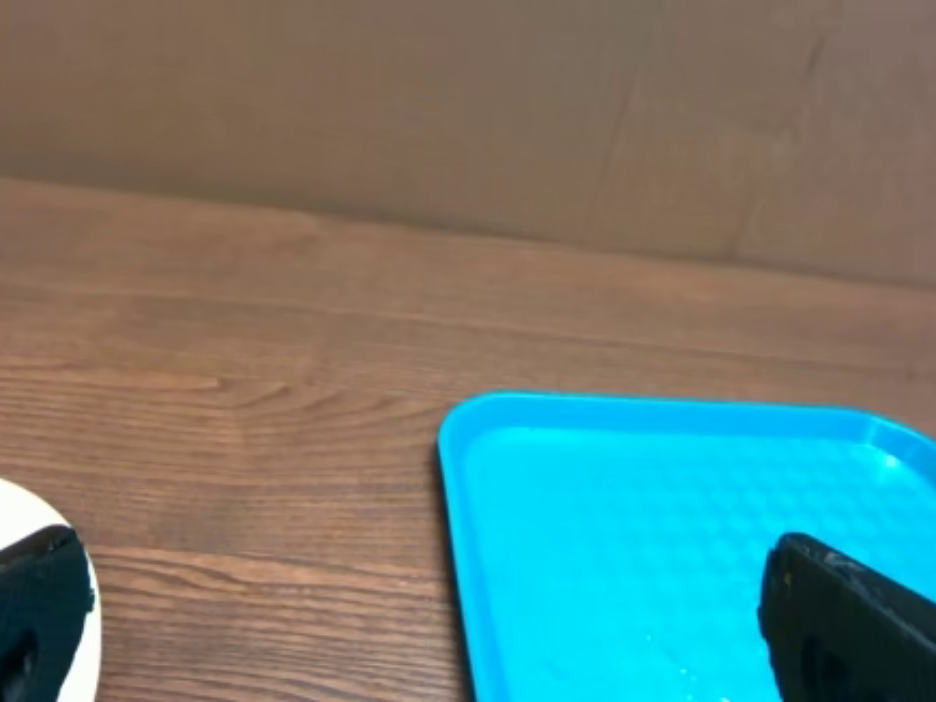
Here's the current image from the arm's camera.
Along the gripper's pointing direction, the tray at (625, 499) lies ahead of the fingertips by 20 cm.
Taken left-right from the claw, the tray at (625, 499) is located 10 cm right.
